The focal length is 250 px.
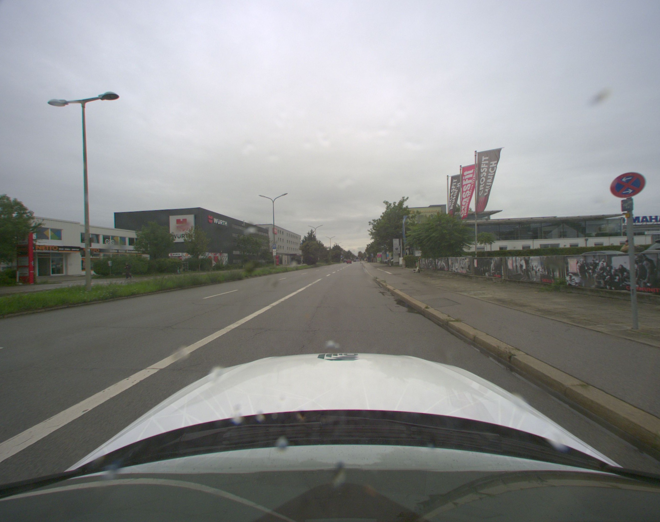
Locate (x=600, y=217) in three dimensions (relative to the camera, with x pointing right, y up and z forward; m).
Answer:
(43.79, 6.78, 40.68)

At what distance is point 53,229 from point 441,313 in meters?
49.4

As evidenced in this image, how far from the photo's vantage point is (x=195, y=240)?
140ft

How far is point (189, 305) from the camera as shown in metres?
9.57

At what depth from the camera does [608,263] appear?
267 inches

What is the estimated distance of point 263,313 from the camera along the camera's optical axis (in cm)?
783

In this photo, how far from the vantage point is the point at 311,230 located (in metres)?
56.4

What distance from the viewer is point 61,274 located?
1427 inches

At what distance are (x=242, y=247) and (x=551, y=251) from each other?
58458 millimetres

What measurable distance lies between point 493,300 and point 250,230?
70.7 metres

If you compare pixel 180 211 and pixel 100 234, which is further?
pixel 180 211

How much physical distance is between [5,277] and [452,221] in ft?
115

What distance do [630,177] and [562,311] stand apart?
10.1 feet

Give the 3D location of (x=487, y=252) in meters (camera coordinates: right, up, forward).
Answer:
(20.28, 0.97, 32.80)

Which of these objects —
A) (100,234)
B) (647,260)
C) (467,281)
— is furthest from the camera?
(100,234)

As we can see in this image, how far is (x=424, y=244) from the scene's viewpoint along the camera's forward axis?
20.8m

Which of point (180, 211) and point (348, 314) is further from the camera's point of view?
point (180, 211)

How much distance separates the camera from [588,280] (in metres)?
7.39

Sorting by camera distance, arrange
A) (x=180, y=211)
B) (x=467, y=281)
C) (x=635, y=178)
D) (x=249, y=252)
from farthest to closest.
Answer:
(x=249, y=252)
(x=180, y=211)
(x=467, y=281)
(x=635, y=178)

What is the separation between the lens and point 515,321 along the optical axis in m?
5.43

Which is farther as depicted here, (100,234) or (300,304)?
(100,234)

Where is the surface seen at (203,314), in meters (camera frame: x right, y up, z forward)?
(-4.09, -1.69, 7.73)

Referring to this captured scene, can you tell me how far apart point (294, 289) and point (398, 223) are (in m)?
38.6
